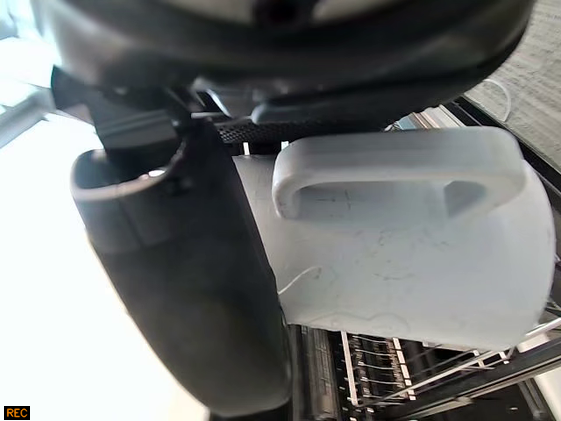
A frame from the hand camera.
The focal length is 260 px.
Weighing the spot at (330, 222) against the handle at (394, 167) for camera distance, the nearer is the handle at (394, 167).
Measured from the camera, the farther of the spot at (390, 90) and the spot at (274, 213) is the spot at (274, 213).
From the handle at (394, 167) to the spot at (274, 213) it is 40 mm.
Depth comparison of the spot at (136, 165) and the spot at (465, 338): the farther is the spot at (465, 338).
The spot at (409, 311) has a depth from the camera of 80 mm.
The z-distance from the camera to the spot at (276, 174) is 70 mm.
